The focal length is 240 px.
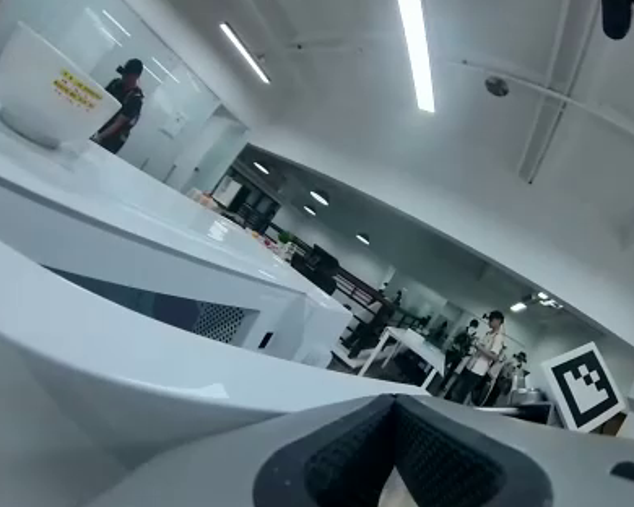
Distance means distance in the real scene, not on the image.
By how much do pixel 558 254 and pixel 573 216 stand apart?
566mm

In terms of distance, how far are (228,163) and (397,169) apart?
3.571 meters

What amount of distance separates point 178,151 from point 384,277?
15.212 feet

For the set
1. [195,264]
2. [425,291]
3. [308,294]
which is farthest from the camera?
[425,291]

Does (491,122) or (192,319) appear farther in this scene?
(491,122)

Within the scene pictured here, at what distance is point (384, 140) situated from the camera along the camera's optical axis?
3.542 meters

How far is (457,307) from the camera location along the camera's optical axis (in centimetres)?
402.7

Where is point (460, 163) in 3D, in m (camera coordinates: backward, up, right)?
(-2.879, 1.299, 1.880)

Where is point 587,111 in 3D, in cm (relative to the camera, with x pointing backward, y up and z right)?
(-122.1, 146.1, 233.0)

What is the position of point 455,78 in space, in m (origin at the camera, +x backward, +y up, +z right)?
(-2.248, 2.110, 1.451)

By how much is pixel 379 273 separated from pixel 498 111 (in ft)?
10.957

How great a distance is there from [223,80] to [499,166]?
5.045m

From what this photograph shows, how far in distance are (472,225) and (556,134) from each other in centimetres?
148.1

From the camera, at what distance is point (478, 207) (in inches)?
105.10

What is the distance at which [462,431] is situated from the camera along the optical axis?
5.7 centimetres

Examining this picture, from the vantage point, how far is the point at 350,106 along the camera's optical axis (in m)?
4.005

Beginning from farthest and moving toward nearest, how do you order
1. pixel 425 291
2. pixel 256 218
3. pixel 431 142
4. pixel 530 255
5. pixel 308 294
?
pixel 256 218
pixel 425 291
pixel 431 142
pixel 530 255
pixel 308 294

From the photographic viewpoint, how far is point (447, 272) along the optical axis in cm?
409.3

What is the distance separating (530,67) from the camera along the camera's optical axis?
4.773 ft

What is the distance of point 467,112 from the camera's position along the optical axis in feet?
8.214

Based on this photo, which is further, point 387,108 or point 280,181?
point 280,181

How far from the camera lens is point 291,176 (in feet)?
19.220

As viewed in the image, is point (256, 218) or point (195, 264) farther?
point (256, 218)
